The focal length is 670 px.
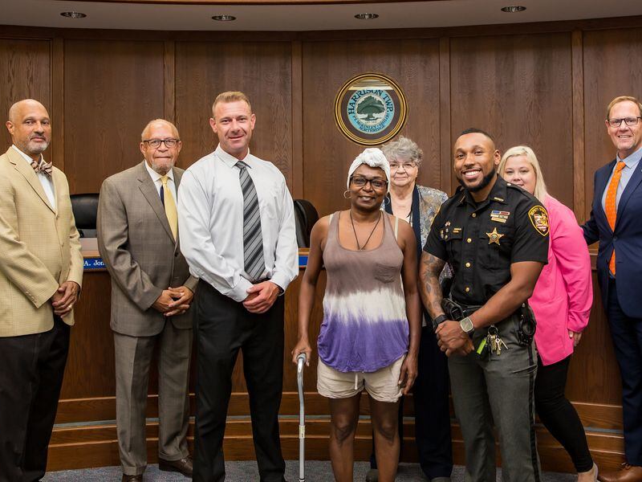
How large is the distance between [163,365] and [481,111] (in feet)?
11.8

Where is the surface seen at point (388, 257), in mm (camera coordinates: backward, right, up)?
(-2686, 271, -66)

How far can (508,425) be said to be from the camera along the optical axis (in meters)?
2.50

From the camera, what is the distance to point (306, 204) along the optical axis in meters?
5.36

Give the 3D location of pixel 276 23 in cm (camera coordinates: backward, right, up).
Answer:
(-549, -36, 176)

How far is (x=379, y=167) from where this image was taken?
2696 mm

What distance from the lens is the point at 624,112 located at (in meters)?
3.11

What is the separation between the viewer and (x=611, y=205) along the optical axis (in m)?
3.24

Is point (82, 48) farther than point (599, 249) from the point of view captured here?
Yes

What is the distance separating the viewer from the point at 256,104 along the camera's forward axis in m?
5.94

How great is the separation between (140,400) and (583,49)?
14.4 ft

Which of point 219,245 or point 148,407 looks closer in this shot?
point 219,245

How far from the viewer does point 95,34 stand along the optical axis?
578 cm

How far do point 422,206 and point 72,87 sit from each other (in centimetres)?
378

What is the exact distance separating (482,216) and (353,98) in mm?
3555

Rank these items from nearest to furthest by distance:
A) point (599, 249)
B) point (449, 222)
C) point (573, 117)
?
point (449, 222) → point (599, 249) → point (573, 117)

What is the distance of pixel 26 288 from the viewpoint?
9.68 ft

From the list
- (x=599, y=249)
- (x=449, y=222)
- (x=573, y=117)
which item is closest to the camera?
(x=449, y=222)

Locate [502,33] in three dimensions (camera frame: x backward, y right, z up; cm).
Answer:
(-561, 152, 174)

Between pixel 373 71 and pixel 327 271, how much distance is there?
11.6 ft

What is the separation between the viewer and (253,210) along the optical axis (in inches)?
117

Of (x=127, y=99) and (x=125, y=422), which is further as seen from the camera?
(x=127, y=99)

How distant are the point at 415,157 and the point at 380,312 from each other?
102cm
